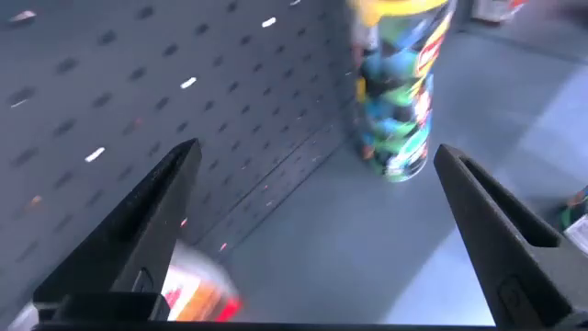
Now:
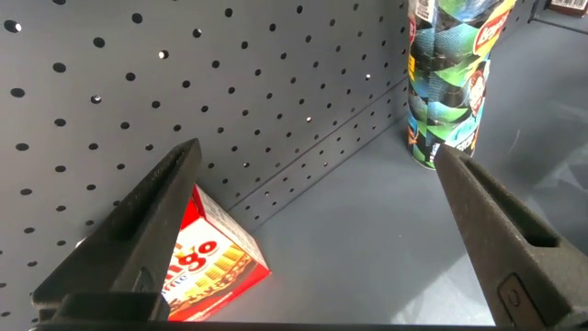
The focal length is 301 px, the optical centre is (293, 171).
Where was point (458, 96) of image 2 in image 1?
[407, 112]
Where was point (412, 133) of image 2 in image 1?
[367, 149]
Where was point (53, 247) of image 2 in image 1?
out of view
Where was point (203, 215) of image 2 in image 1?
hidden
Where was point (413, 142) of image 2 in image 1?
[369, 157]
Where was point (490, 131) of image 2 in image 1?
[437, 137]
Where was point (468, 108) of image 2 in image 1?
[416, 123]
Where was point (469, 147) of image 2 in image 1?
[420, 158]
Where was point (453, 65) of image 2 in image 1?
[399, 87]
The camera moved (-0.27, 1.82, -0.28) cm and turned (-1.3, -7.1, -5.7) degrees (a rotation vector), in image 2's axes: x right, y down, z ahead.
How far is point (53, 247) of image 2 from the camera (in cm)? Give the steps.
Match in image 1: out of view, so can't triangulate
Estimated depth ≈ 23.0 cm
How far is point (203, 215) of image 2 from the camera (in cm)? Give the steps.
Match in image 1: hidden, so can't triangulate
Estimated depth ≈ 22.0 cm
